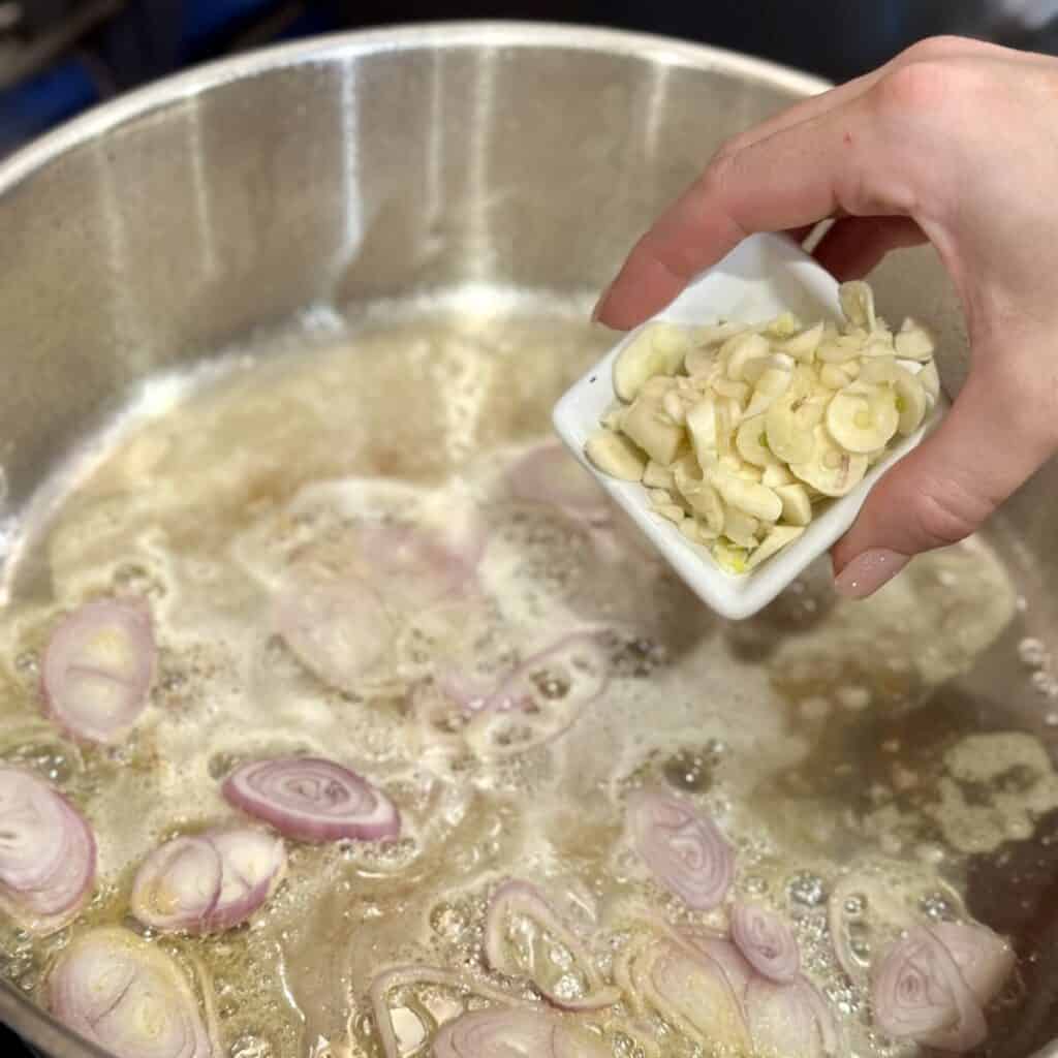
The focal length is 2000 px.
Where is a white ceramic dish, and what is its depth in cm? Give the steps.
Location: (749, 302)
Opposite edges: (717, 610), (749, 238)
Apparent span = √((749 − 717)² + (610 − 238)²) = 373 px
Physical span ≈ 8.7 cm
Distance = focal length × physical span / apparent span = 2000 × 8.7 / 373 = 46.6 cm
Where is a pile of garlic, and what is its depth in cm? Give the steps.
Location: (763, 419)
Opposite edges: (601, 470), (934, 365)
Apparent span = √((934 − 601)² + (470 − 365)²) = 349 px
Physical span ≈ 7.7 cm
Distance = focal length × physical span / apparent span = 2000 × 7.7 / 349 = 44.1 cm
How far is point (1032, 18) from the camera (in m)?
0.53
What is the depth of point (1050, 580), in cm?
54.6
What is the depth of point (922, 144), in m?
0.42
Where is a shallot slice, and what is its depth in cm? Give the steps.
Location: (311, 799)
Opposite edges: (226, 780), (398, 820)
Apparent span = √((398 − 226)² + (820 − 780)²) = 177 px
Physical span ≈ 4.2 cm
Distance = focal length × physical span / apparent span = 2000 × 4.2 / 177 = 47.5 cm
